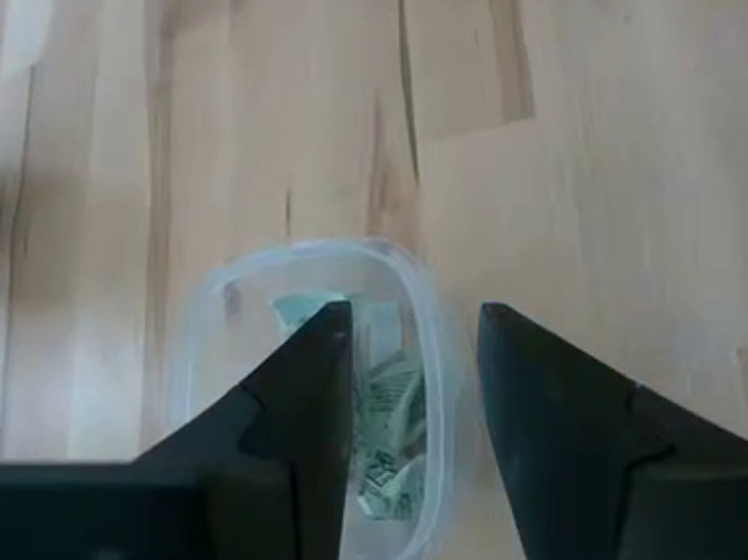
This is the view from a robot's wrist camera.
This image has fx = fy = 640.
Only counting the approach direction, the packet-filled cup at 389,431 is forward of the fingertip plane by 6.0 cm.
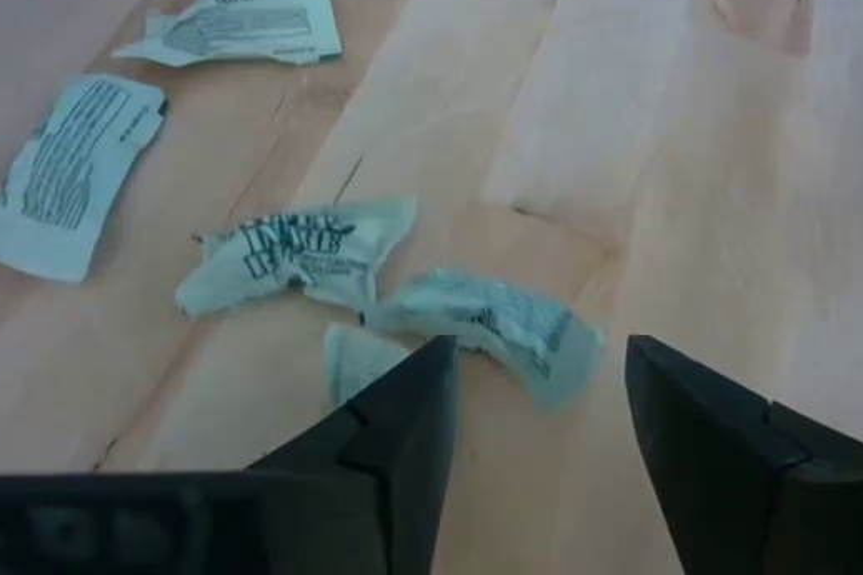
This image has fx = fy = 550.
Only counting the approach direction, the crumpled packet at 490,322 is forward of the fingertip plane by 1.3 cm.
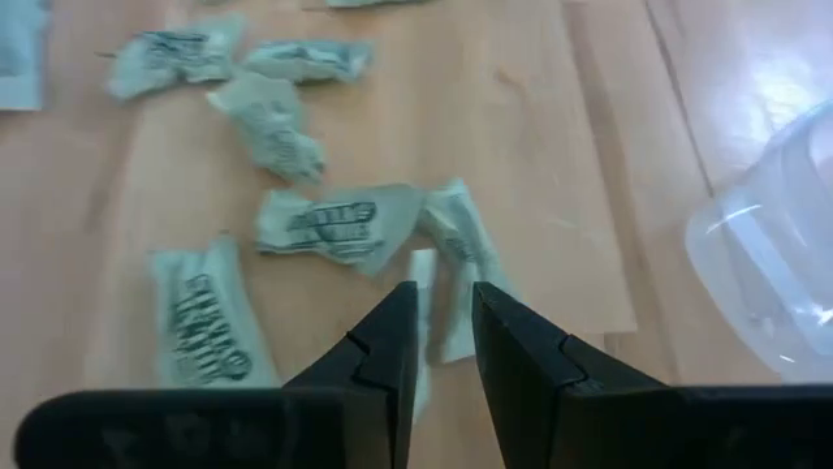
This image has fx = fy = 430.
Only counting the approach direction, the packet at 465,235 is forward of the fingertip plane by 3.5 cm.
